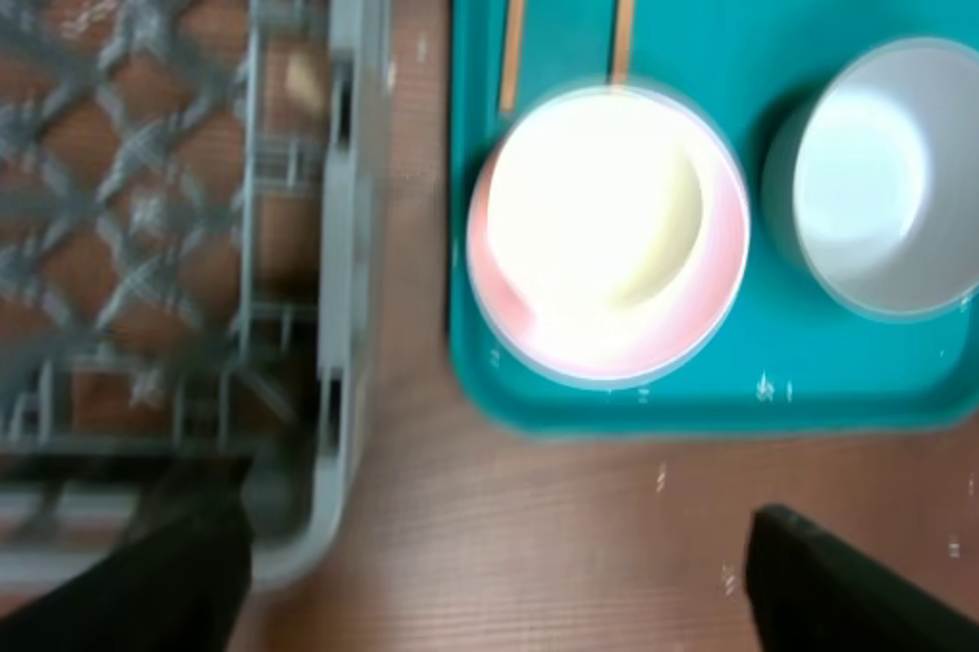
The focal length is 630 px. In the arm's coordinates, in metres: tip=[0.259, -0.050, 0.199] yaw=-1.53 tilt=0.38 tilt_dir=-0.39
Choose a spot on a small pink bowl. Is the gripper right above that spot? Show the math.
Small pink bowl: pixel (660, 332)
Where the gripper would land: (427, 327)
Offset right in the picture ≈ 0.098 m
Offset up in the picture ≈ 0.002 m
Picture right, in the arm's axes = (cos(yaw), sin(yaw)) = (cos(-1.53), sin(-1.53)) = (0.041, -0.999)
Picture up, in the arm's axes = (-sin(yaw), cos(yaw)) = (0.999, 0.041)
Move = offset right × picture right + offset up × picture up = 0.098 × (0.041, -0.999) + 0.002 × (0.999, 0.041) = (0.006, -0.098) m
Target = tip + move = (0.259, -0.050) + (0.006, -0.098) = (0.265, -0.148) m
Length of the move = √(0.006² + (-0.098)²) = 0.098 m
Lined up (within 0.02 m)? 0.098 ≥ 0.02, so no
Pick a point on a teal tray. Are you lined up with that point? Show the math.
Teal tray: pixel (754, 24)
Where the gripper would land: (427, 327)
Offset right in the picture ≈ 0.156 m
Offset up in the picture ≈ 0.147 m
Picture right, in the arm's axes = (cos(yaw), sin(yaw)) = (cos(-1.53), sin(-1.53)) = (0.041, -0.999)
Picture up, in the arm's axes = (-sin(yaw), cos(yaw)) = (0.999, 0.041)
Move = offset right × picture right + offset up × picture up = 0.156 × (0.041, -0.999) + 0.147 × (0.999, 0.041) = (0.153, -0.150) m
Target = tip + move = (0.259, -0.050) + (0.153, -0.150) = (0.412, -0.200) m
Length of the move = √(0.153² + (-0.150)²) = 0.214 m
Lined up (within 0.02 m)? 0.214 ≥ 0.02, so no
